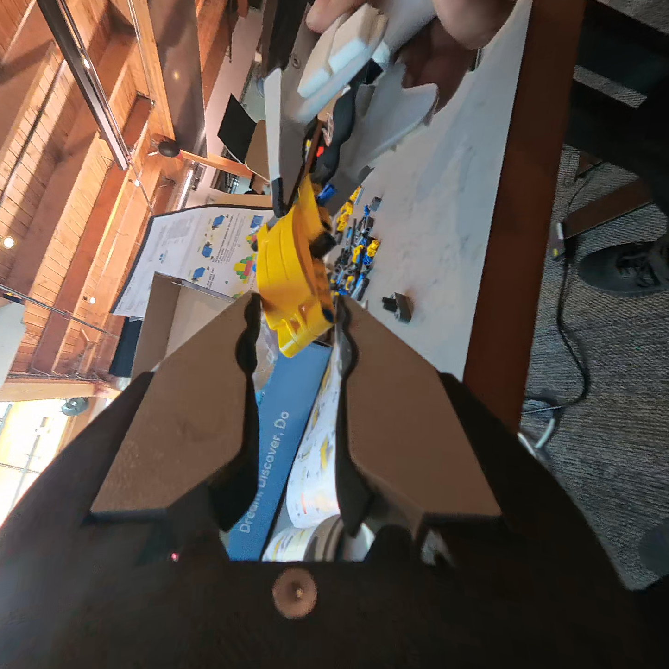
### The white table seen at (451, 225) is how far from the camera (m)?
0.229

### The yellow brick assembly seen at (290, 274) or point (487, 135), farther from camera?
point (487, 135)

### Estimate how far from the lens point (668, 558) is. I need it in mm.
632

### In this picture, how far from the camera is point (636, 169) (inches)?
14.6

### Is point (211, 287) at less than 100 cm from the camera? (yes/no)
yes

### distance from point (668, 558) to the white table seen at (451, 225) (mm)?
722

